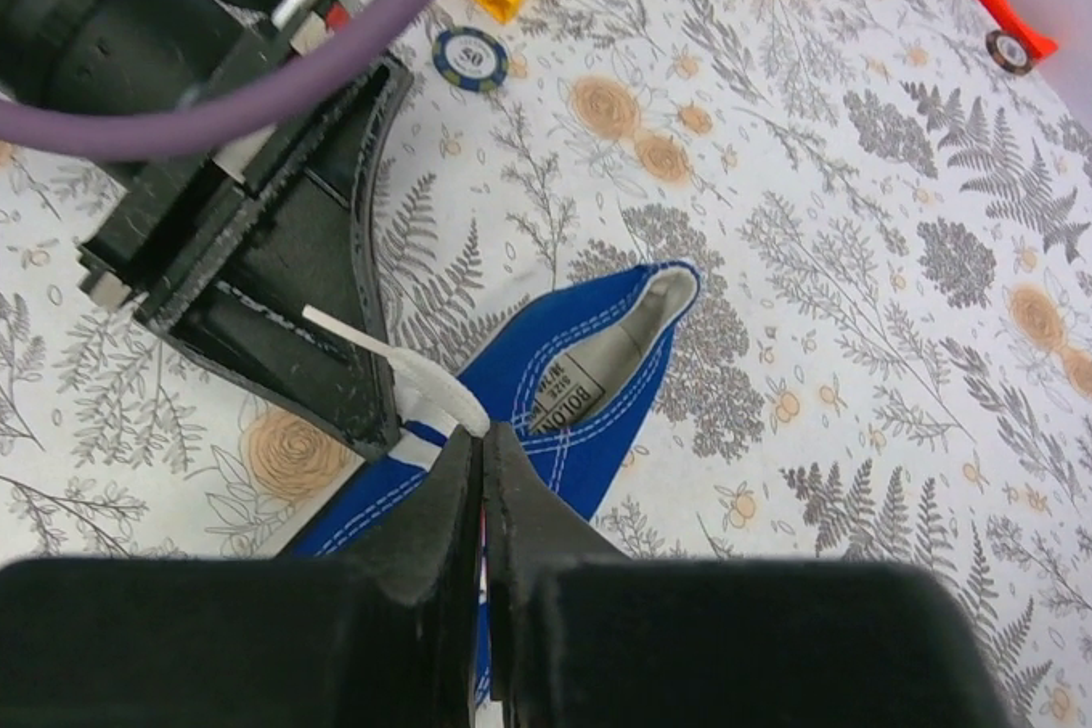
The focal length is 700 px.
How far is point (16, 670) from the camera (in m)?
0.031
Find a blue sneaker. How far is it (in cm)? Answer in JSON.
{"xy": [562, 378], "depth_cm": 24.5}
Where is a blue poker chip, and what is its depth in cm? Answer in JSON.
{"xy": [468, 52], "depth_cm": 35.2}
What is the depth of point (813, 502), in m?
0.318
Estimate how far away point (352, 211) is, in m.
0.190
